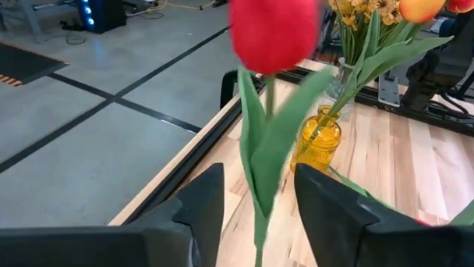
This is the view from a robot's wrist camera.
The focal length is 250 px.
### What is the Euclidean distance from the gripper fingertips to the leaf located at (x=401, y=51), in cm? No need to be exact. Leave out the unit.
24

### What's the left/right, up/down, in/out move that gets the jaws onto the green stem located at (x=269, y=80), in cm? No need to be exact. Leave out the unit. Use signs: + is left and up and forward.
[-1, 4, 2]

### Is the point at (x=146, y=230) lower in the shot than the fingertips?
yes

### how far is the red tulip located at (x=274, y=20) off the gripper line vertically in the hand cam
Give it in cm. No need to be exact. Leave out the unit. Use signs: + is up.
6

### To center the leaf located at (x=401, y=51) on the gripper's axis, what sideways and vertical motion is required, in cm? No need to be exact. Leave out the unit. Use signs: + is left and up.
[-16, 4]

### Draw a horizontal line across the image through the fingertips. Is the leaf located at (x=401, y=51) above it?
yes

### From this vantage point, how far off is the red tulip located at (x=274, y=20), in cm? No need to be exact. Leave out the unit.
9

